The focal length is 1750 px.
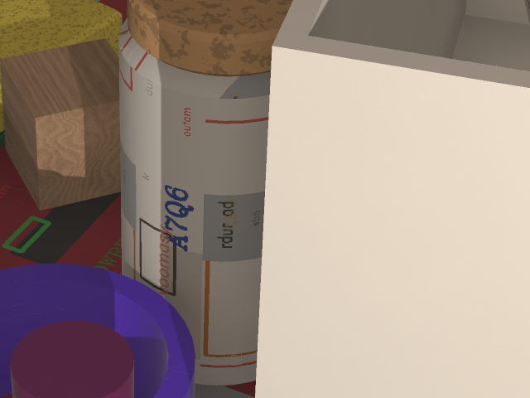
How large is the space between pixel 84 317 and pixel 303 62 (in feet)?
0.76

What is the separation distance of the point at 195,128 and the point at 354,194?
153 millimetres

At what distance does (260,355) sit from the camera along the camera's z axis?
16.92 inches

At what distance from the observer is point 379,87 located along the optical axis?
376 mm

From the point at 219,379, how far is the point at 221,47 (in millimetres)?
132

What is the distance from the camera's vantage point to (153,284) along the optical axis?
23.05 inches

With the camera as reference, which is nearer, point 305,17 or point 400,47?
point 305,17

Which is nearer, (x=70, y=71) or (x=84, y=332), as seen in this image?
(x=84, y=332)

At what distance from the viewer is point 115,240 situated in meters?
0.67

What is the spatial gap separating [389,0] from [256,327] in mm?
132

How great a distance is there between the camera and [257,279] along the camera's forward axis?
1.895ft

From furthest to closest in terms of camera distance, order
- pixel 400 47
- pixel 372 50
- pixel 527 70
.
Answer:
1. pixel 527 70
2. pixel 400 47
3. pixel 372 50

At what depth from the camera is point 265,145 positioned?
0.55 meters

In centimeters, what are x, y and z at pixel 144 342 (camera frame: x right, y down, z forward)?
(-4.0, 4.7, 57.7)

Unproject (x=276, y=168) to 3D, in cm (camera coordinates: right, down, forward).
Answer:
(0.3, -0.7, 39.5)

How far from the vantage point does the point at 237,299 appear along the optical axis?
1.903 ft

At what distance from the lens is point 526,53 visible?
78.8 cm

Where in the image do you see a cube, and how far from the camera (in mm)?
(64, 122), 667 mm
